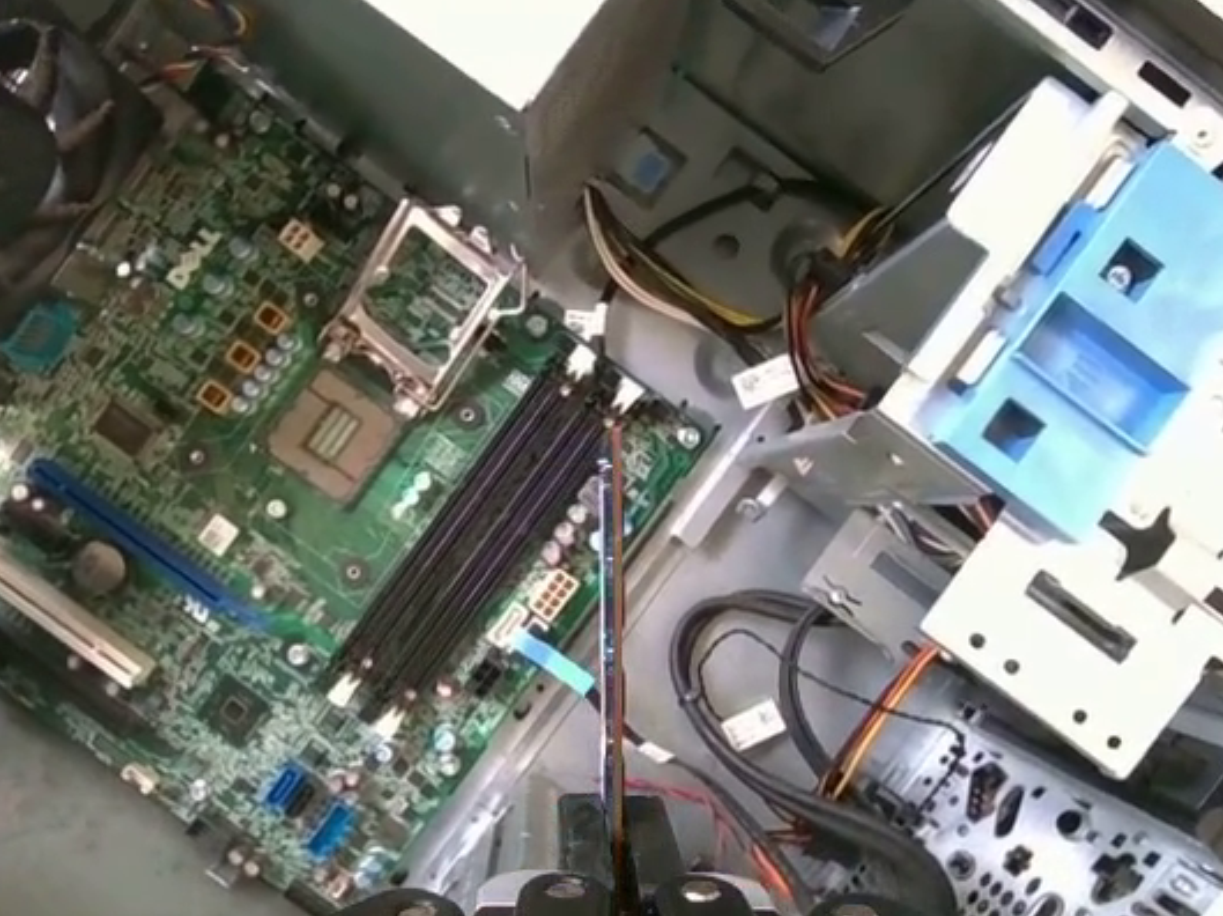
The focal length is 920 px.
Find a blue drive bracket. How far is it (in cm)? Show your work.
Pixel: (1106, 348)
Endpoints: (991, 487), (1221, 183)
Span in the image = sqrt((1221 - 991)^2 + (487 - 183)^2) = 381 px
True span ≈ 8.3 cm
Distance from the camera = focal length * true span / span in the image = 920 * 8.3 / 381 = 20.0 cm
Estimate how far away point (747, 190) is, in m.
0.36
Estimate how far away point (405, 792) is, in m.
0.36
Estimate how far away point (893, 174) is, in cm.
32.2
